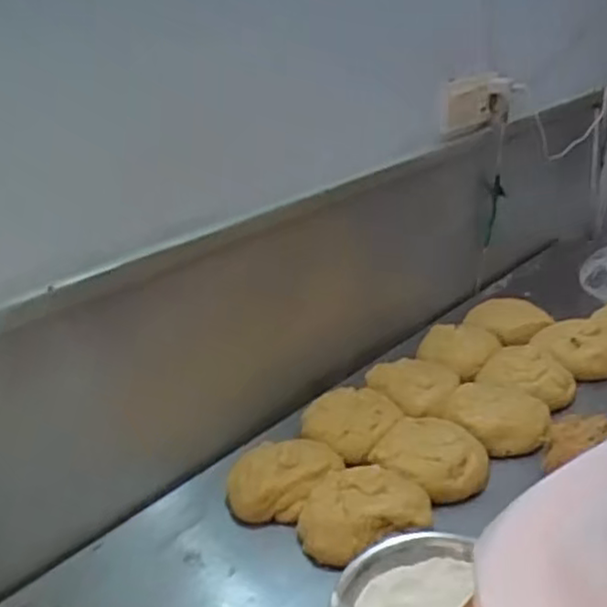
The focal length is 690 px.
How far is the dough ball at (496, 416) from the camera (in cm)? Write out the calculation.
Endpoints: (442, 416), (550, 416)
Real span ~ 15.2 cm
Apparent span = 550 - 442 = 108 px
Depth = focal length * real span / apparent span = 690 * 15.2 / 108 = 97.1 cm
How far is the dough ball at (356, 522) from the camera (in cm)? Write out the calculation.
Endpoints: (301, 549), (424, 490)
Real span ~ 16.4 cm
Apparent span = sqrt((424 - 301)**2 + (549 - 490)**2) = 136 px
Depth = focal length * real span / apparent span = 690 * 16.4 / 136 = 83.2 cm
